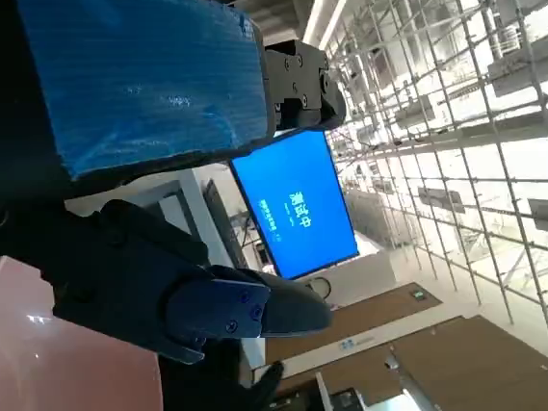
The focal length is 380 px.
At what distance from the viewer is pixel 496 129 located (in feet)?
10.60

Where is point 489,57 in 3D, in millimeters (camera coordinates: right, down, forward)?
(1770, -1217, 3090)

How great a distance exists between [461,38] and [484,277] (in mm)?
2340

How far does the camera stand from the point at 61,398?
0.972 ft

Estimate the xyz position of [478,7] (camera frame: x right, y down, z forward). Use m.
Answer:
(1.629, -1.583, 3.011)

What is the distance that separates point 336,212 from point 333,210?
0.045 feet

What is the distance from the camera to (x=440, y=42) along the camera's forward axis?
3.64 m

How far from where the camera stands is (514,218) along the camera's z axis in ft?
11.27

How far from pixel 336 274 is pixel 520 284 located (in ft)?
5.93

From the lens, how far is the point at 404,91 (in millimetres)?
4500

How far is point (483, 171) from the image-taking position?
365.4 centimetres

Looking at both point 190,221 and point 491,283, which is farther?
point 491,283

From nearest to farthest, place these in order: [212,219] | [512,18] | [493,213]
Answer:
[212,219] → [512,18] → [493,213]

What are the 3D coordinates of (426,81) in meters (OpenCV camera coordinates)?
(1.643, -1.340, 4.079)

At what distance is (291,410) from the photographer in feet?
9.41

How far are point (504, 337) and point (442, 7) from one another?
2.98 m

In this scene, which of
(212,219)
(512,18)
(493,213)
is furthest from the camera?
(493,213)

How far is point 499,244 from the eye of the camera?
372.4cm

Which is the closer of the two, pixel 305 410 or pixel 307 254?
pixel 307 254

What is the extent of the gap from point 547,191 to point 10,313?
11.840 ft

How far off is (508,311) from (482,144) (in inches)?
62.38

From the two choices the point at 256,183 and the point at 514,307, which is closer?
the point at 256,183

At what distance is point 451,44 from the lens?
3.50 meters
